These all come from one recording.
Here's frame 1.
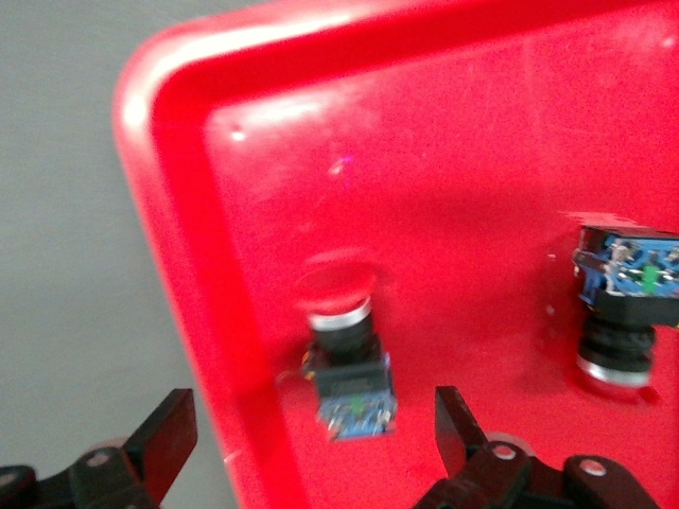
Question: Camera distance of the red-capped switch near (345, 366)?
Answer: about 0.181 meters

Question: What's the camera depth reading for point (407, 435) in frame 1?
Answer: about 0.223 meters

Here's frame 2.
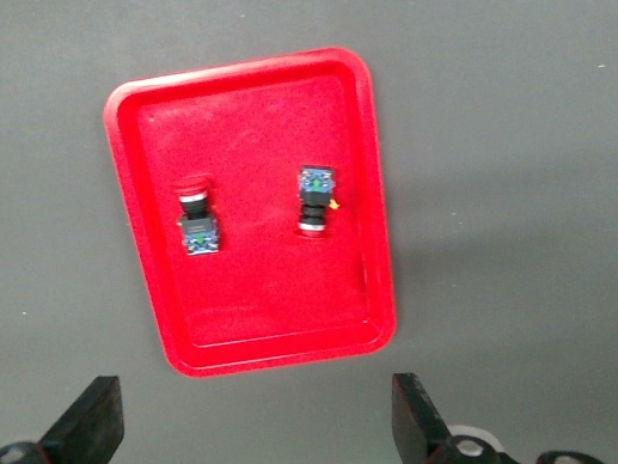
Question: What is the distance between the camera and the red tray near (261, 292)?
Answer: about 0.533 meters

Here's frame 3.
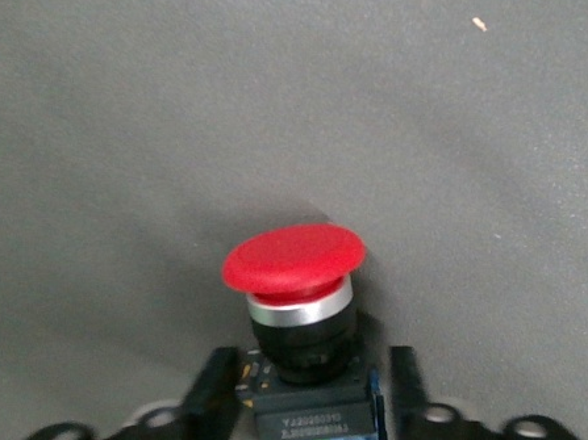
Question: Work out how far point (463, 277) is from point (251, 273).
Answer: about 0.067 meters

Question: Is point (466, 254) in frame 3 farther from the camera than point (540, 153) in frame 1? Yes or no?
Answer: no

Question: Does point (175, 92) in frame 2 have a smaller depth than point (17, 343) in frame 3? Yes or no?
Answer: no

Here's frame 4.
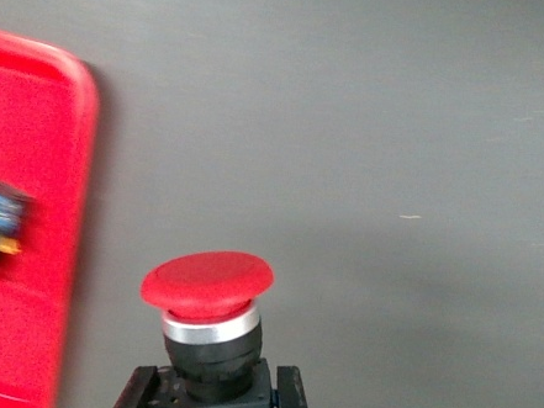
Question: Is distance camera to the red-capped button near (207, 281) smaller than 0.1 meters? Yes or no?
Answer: no

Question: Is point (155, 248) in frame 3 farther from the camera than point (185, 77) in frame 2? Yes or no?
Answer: no

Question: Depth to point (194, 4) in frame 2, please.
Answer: about 0.445 meters

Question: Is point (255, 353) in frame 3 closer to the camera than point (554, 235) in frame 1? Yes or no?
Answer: yes

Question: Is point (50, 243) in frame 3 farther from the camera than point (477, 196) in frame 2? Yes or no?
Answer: no

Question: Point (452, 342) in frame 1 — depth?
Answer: about 0.207 meters

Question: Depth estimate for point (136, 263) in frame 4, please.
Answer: about 0.379 meters

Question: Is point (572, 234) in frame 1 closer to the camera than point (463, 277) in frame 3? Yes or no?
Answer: no

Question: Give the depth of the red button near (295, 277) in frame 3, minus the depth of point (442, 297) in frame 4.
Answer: -0.252 meters

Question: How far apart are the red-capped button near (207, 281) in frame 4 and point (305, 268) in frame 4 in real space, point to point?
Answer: about 0.248 meters

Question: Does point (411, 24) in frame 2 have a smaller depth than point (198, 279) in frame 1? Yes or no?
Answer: no

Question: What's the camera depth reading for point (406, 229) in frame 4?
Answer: about 0.370 meters

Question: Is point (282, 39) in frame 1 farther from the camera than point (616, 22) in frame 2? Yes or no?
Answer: no

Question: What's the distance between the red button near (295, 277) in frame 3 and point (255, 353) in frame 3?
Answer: about 0.040 meters

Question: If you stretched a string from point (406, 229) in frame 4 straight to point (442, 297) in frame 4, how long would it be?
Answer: about 0.064 meters

